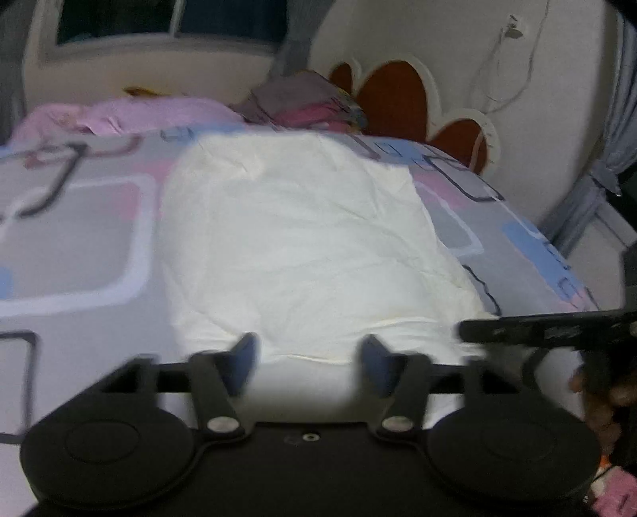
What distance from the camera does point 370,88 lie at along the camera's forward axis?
1520mm

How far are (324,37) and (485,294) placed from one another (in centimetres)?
209.3

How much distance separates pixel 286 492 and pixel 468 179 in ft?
3.17

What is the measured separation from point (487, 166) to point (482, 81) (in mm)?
424

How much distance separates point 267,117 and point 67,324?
1501 millimetres

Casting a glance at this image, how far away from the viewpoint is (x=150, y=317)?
0.19 meters

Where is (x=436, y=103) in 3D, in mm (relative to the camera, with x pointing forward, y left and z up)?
(1191, -585, 805)

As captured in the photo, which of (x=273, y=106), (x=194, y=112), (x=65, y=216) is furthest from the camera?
(x=273, y=106)

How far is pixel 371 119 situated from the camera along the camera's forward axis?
155.6 centimetres

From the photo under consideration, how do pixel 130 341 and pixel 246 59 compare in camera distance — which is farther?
pixel 246 59

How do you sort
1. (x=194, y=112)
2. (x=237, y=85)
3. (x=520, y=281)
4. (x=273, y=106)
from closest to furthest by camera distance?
(x=520, y=281), (x=194, y=112), (x=273, y=106), (x=237, y=85)

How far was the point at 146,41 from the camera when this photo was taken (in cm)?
118.9

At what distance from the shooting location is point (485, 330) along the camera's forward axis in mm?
189

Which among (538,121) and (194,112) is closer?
(194,112)

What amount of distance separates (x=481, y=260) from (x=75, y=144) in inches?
28.82

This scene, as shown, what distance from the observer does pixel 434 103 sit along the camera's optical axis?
1202mm

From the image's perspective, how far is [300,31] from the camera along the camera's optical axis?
150.0 centimetres

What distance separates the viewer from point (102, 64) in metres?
1.12

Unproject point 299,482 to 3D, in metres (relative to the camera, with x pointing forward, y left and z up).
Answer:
(0.048, 0.003, -0.042)

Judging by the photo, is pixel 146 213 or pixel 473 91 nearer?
pixel 146 213

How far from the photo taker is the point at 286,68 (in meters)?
1.67

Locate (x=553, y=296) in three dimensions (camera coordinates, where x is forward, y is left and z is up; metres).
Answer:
(0.465, -0.488, -0.053)

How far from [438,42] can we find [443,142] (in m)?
0.60
